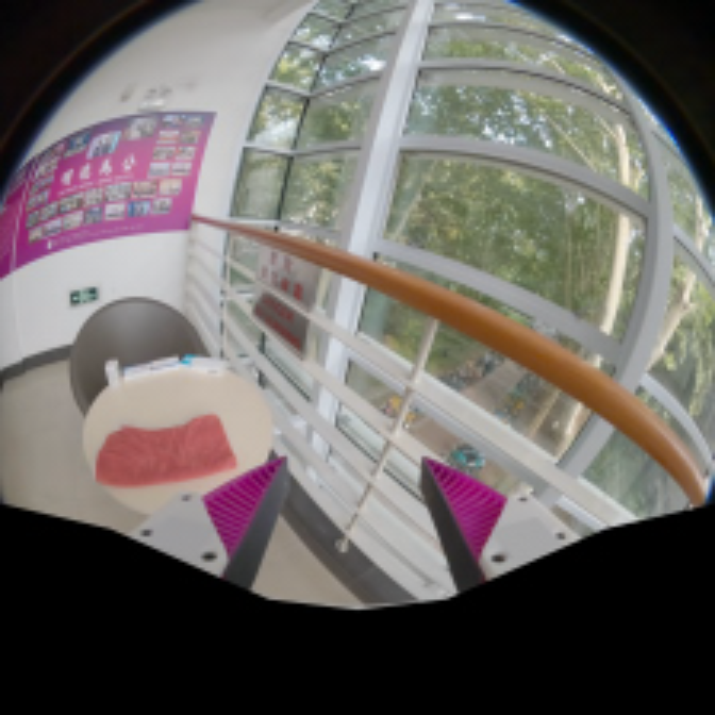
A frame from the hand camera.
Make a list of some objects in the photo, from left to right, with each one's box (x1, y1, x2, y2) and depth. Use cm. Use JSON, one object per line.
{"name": "red cloth", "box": [96, 415, 236, 488], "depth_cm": 44.7}
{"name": "red and white sign", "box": [252, 249, 322, 358], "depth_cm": 84.1}

